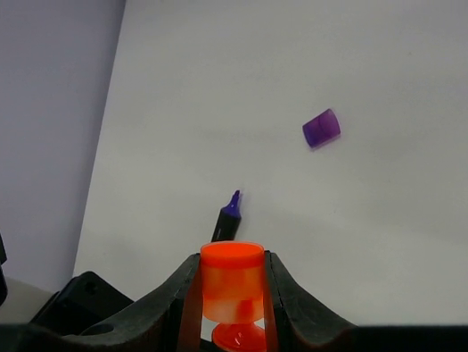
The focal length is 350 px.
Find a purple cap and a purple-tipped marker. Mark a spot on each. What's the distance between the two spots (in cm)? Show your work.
Purple cap: pixel (321, 129), depth ~ 32.2 cm
Purple-tipped marker: pixel (230, 216), depth ~ 38.4 cm
Difference in the image plane ~ 11.7 cm
Depth difference = 38.4 - 32.2 = 6.2 cm
Total distance = sqrt(difference in the image plane**2 + depth difference**2) = sqrt(11.7**2 + 6.2**2) = 13.2 cm
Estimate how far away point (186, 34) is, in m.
0.50
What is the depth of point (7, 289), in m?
0.19
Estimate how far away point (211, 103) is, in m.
0.45
